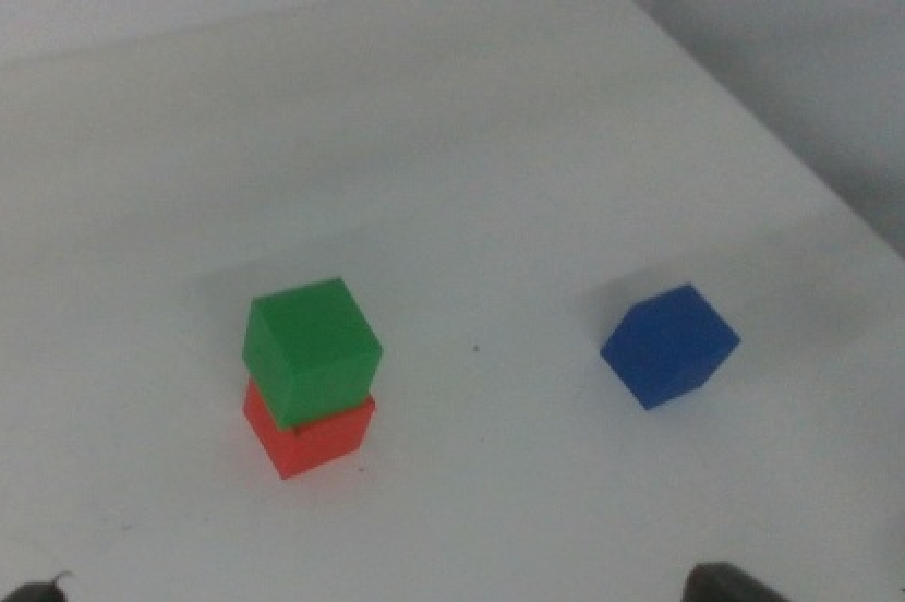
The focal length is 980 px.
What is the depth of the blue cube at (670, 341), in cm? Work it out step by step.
Actual size ≈ 6.6 cm
Edges: (625, 382), (710, 307)
Size in pixels = √((710 − 625)² + (382 − 307)²) = 113 px
Depth = focal length × actual size / size in pixels = 980 × 6.6 / 113 = 57.2 cm
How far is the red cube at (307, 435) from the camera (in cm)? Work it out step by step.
Actual size ≈ 5.9 cm
Edges: (252, 427), (360, 443)
Size in pixels = √((360 − 252)² + (443 − 427)²) = 109 px
Depth = focal length × actual size / size in pixels = 980 × 5.9 / 109 = 53.0 cm
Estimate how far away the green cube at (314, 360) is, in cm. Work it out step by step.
Actual size ≈ 6.4 cm
Edges: (291, 291), (332, 413)
Size in pixels = √((332 − 291)² + (413 − 291)²) = 129 px
Depth = focal length × actual size / size in pixels = 980 × 6.4 / 129 = 48.6 cm
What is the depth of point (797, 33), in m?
0.937
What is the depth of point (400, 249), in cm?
64.0
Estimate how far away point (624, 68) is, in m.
0.777
